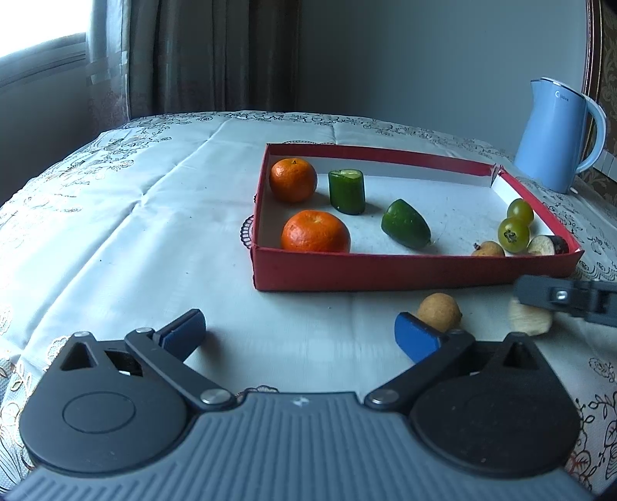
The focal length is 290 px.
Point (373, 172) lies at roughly 32 centimetres from the camera.
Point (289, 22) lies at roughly 101 centimetres from the camera.
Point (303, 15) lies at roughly 100 centimetres from the camera.
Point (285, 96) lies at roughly 123 centimetres from the camera.
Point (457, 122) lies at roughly 98 centimetres from the camera.
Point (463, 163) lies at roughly 33 centimetres from the camera.
